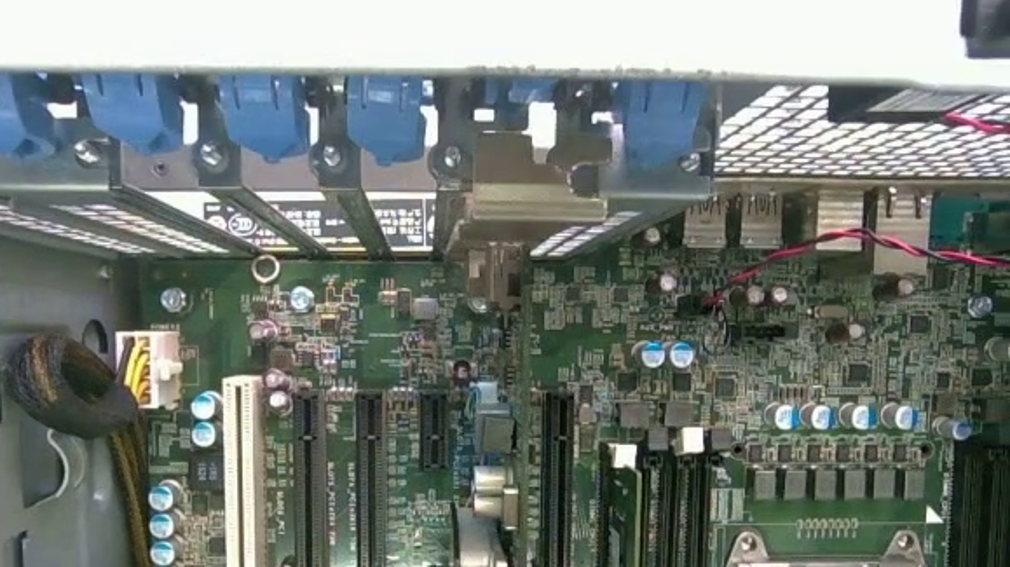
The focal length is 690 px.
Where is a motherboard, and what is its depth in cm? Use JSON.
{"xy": [721, 461], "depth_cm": 21.8}
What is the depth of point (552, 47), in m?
0.07
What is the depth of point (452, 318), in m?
0.23
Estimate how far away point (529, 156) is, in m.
0.12
